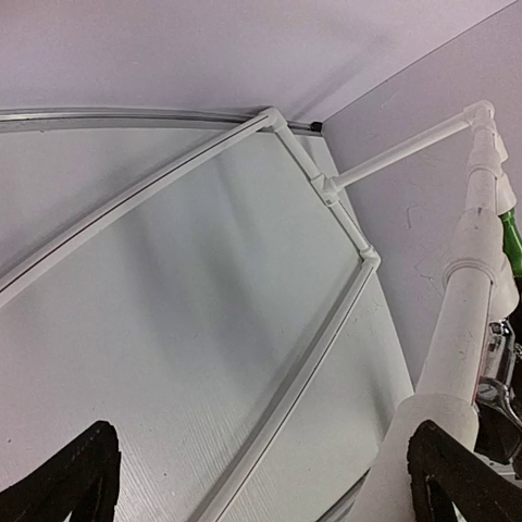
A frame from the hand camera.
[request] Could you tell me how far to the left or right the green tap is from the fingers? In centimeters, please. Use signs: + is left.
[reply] -23.1
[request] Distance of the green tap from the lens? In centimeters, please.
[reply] 29.5
